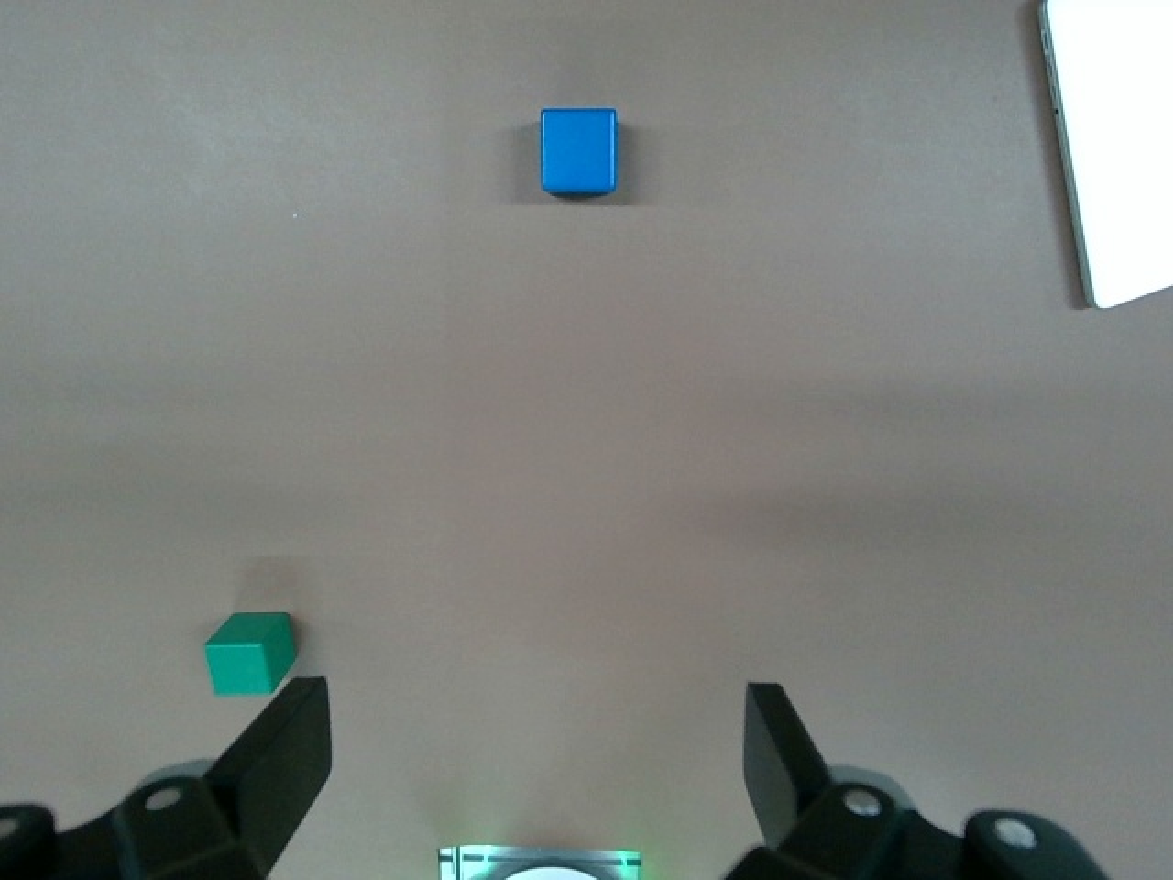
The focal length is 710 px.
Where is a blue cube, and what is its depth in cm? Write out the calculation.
Location: (581, 153)
Edge pixels: (579, 109), (579, 197)
Span in pixels = 197 - 109 = 88 px
Actual span ≈ 5.4 cm
Depth = focal length × actual span / span in pixels = 710 × 5.4 / 88 = 43.6 cm
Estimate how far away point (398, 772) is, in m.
0.658
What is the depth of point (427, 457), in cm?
56.8
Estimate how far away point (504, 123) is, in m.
0.497
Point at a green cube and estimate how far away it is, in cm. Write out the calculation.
Location: (252, 653)
Edge pixels: (206, 654), (295, 654)
Span in pixels = 295 - 206 = 89 px
Actual span ≈ 7.0 cm
Depth = focal length × actual span / span in pixels = 710 × 7.0 / 89 = 55.8 cm
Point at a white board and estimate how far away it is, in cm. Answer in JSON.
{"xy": [1118, 147], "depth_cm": 49.7}
